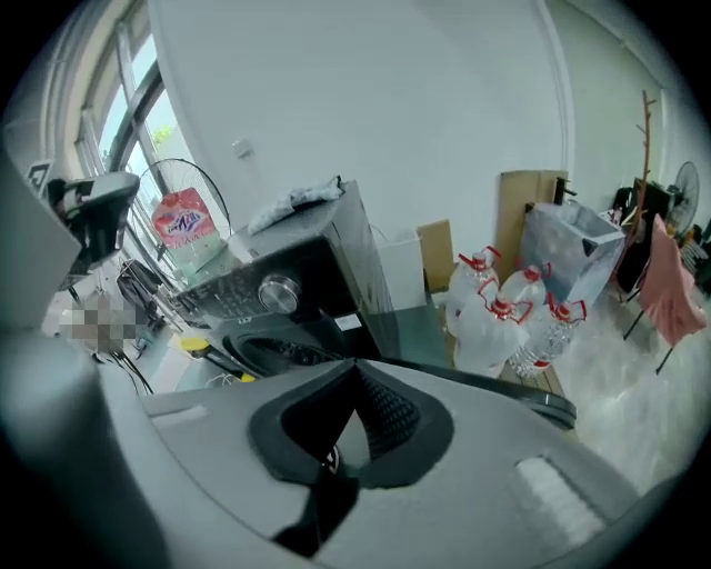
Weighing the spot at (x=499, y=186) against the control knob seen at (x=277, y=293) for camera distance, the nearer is the control knob seen at (x=277, y=293).
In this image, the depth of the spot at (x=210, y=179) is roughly 58.0 cm.
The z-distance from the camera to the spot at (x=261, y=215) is 36.3 cm.
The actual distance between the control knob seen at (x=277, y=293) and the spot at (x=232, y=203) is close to 105.3 cm.
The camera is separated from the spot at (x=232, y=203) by 87.6 cm.
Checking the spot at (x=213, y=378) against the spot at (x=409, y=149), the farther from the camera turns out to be the spot at (x=213, y=378).
